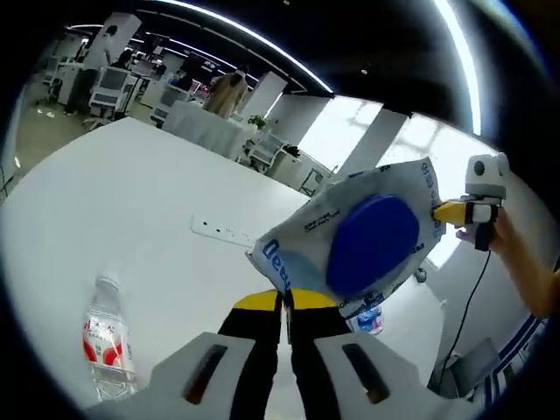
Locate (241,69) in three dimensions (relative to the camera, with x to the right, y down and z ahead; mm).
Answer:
(-633, -2027, 2093)

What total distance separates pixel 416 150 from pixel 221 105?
284.8 cm

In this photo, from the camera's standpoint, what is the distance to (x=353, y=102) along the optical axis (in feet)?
11.447

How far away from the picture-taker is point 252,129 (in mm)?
3009

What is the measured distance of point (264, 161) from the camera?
10.676ft

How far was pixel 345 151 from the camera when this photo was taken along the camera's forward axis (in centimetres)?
334.0

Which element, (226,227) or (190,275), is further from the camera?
(226,227)

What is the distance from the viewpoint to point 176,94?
178.9 centimetres

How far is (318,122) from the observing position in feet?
14.070

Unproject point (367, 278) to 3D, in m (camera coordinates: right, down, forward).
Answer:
(0.075, 0.065, 0.147)

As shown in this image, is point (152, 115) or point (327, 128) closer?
point (152, 115)

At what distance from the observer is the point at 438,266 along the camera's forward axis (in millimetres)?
1539

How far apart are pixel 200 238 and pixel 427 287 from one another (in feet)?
6.161

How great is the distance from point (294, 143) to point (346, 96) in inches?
73.48

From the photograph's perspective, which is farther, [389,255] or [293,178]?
[293,178]

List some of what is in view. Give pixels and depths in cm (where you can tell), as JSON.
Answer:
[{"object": "clear water bottle", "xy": [107, 337]}, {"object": "white power strip", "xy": [224, 231], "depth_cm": 40.1}, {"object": "white table", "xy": [132, 192], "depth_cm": 29.2}]

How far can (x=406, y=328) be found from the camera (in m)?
0.446

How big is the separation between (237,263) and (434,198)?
0.341 meters
